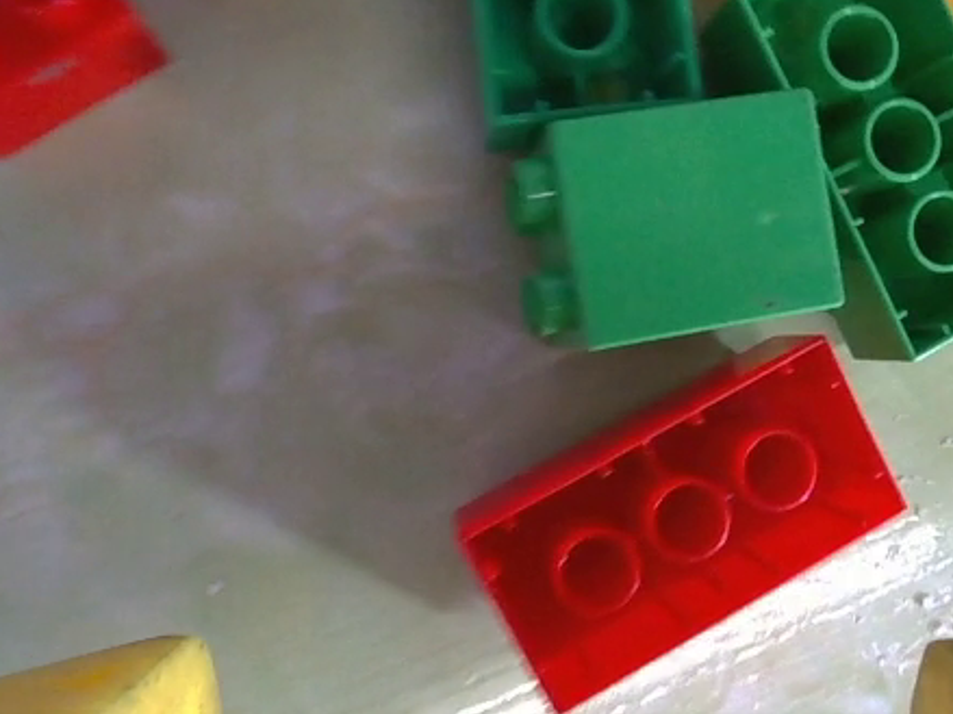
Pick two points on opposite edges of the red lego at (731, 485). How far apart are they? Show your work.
Actual size: about 6.3 cm
Opposite edges: (503, 615), (860, 413)
Size in the image = sqrt((860 - 503)^2 + (615 - 413)^2) = 410 px
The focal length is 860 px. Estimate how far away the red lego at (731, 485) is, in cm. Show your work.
Distance from the camera = focal length * actual size / size in the image = 860 * 6.3 / 410 = 13.2 cm
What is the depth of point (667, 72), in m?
0.129
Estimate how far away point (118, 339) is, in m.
0.137
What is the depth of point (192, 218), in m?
0.138
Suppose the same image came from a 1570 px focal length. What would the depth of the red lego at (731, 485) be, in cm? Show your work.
Distance from the camera = focal length * actual size / size in the image = 1570 * 6.3 / 410 = 24.1 cm
